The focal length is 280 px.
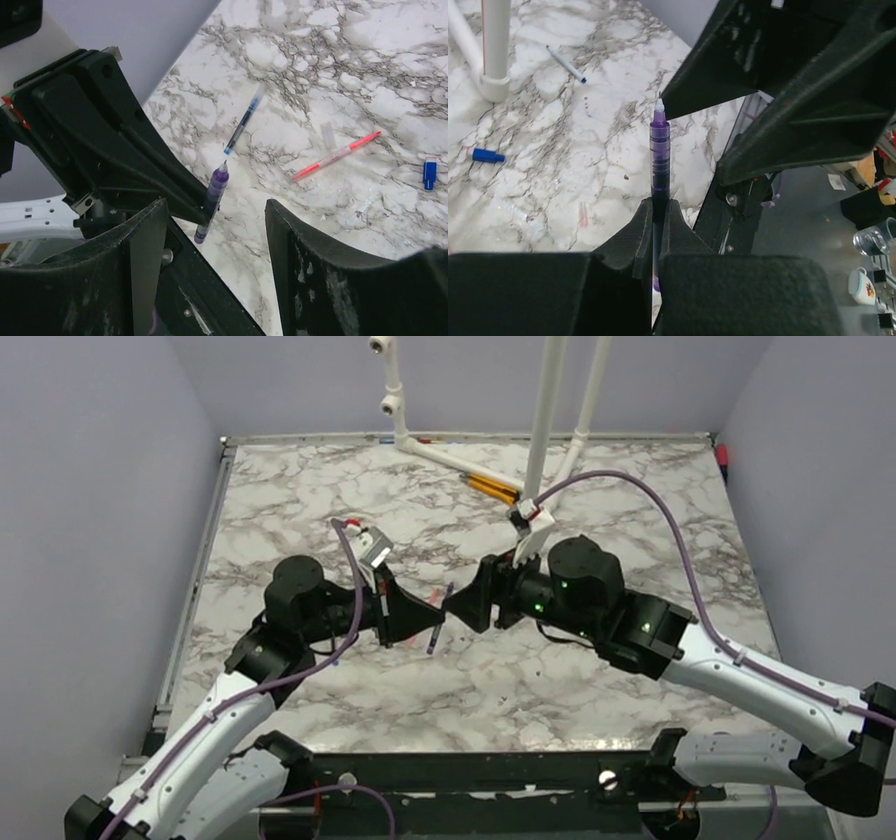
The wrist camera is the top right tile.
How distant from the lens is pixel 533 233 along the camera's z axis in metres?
0.333

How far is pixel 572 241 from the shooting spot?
0.353 m

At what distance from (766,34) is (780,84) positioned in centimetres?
3.0

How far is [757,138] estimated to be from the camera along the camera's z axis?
109mm

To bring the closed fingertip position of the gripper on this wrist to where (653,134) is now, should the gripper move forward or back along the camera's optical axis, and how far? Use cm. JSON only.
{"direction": "back", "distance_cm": 2.5}

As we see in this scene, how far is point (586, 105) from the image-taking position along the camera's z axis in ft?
1.515

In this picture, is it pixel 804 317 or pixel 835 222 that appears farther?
pixel 835 222

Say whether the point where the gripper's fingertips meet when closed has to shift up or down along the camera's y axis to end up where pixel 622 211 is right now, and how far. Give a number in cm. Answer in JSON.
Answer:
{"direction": "down", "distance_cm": 4.0}

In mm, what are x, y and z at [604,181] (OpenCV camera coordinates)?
(-106, 14, 416)

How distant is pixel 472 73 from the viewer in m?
0.367

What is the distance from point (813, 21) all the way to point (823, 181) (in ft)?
2.392

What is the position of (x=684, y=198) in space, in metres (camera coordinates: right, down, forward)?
(0.017, 0.047, 0.483)

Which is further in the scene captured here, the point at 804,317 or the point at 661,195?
the point at 661,195

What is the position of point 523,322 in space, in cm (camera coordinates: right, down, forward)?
(-1.6, 1.6, 2.9)

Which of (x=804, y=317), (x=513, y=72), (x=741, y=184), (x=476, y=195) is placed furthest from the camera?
(x=741, y=184)

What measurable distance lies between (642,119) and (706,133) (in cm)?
15.5

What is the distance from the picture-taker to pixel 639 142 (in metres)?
0.487

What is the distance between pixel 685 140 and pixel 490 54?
342 millimetres

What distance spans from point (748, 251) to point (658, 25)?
578 millimetres

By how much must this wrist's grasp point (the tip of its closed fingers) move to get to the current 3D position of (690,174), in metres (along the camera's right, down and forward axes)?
(0.036, -0.013, 0.366)

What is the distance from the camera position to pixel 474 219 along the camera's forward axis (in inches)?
12.11

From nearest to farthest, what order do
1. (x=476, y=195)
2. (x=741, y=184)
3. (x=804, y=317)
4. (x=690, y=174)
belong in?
(x=804, y=317), (x=476, y=195), (x=690, y=174), (x=741, y=184)

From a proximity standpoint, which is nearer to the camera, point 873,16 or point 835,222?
point 873,16

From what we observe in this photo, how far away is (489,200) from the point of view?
324 mm

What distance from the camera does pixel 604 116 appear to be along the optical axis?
1.542ft

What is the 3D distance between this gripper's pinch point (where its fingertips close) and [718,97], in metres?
0.075

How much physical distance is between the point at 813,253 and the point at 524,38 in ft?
2.312
